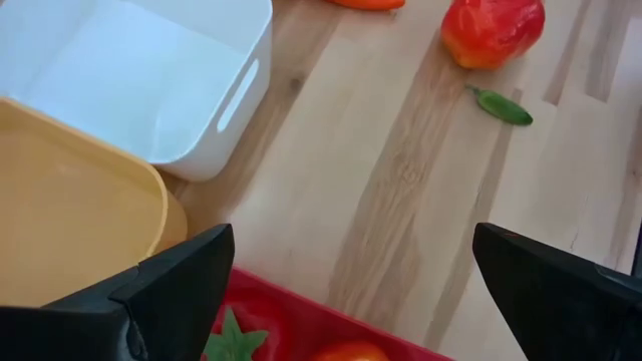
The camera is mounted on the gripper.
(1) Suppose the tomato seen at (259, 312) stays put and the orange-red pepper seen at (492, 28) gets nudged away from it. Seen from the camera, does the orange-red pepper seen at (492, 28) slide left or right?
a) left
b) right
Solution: b)
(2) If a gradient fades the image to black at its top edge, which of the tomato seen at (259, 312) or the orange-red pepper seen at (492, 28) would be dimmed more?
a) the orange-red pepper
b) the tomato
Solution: a)
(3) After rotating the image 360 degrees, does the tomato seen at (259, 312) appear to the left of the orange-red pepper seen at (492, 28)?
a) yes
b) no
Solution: a)
